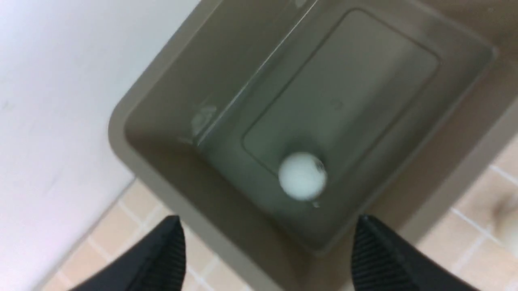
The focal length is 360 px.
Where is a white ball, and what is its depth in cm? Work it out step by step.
Pixel: (302, 175)
Opposite edges: (278, 176), (326, 176)
Size in the image = 326 - 278 = 48 px
Real size ≈ 4.1 cm
Depth = focal length * real size / size in the image = 360 * 4.1 / 48 = 30.7 cm
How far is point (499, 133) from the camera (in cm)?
22.5
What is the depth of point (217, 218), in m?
0.261
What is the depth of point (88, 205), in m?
0.334
